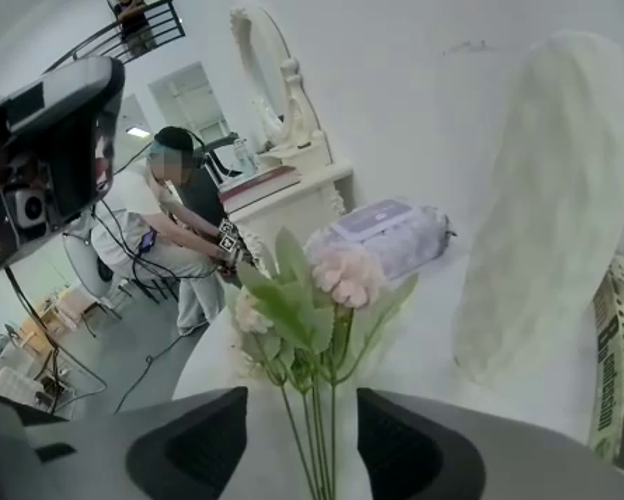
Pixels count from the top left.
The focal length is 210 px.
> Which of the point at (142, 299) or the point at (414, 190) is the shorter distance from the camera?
point at (414, 190)
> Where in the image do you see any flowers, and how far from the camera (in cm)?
(319, 284), 11 cm
